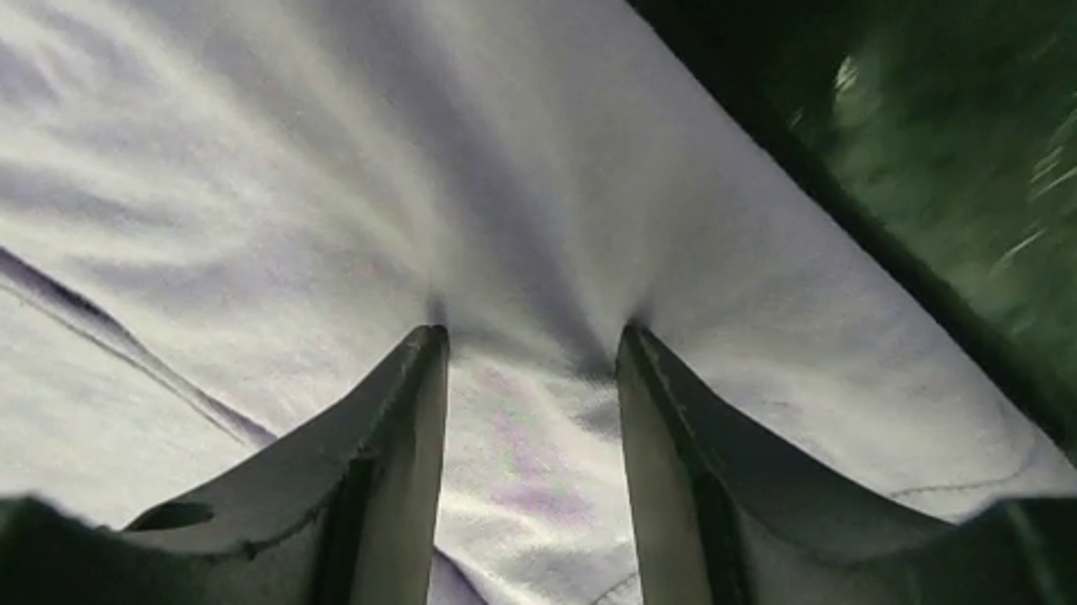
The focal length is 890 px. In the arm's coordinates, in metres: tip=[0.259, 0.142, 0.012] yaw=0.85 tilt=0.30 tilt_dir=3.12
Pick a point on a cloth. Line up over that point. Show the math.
Cloth: pixel (216, 83)
Where the gripper would land: (530, 350)
Gap right in the image ≈ -0.044 m
Gap up in the image ≈ 0.048 m
Image right, in the arm's axes = (cos(yaw), sin(yaw)) = (cos(0.85), sin(0.85)) = (0.660, 0.751)
Image up, in the arm's axes = (-sin(yaw), cos(yaw)) = (-0.751, 0.660)
Move = gap right × image right + gap up × image up = -0.044 × (0.660, 0.751) + 0.048 × (-0.751, 0.660) = (-0.065, -0.001) m
Goal = tip + move = (0.259, 0.142) + (-0.065, -0.001) = (0.194, 0.141) m
Distance to move = √((-0.065)² + (-0.001)²) = 0.065 m
Lined up to begin with (within 0.02 m)? 0.065 ≥ 0.02, so no
